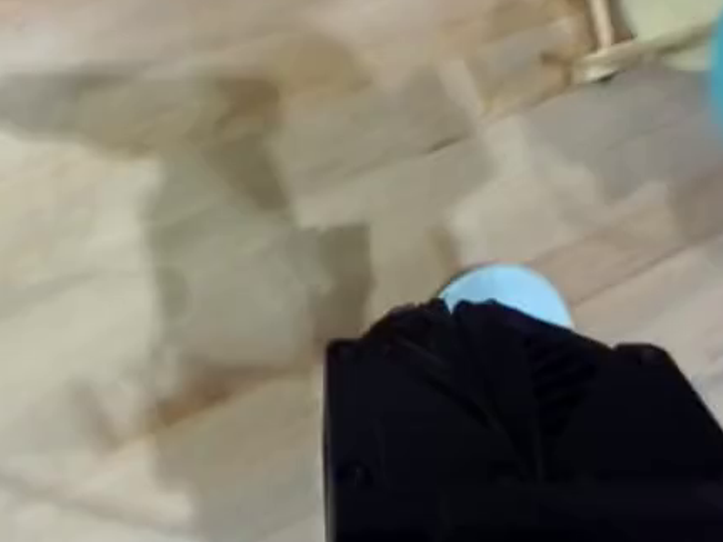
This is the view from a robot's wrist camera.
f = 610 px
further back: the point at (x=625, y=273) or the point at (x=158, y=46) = point at (x=625, y=273)
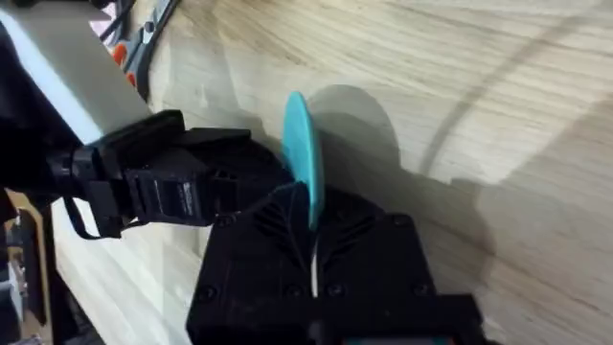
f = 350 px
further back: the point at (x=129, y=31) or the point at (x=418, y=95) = point at (x=129, y=31)
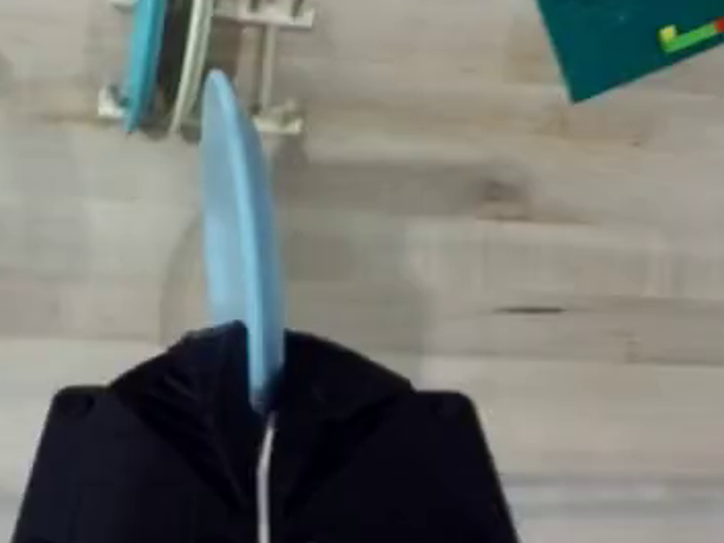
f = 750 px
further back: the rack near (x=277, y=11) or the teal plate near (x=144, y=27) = rack
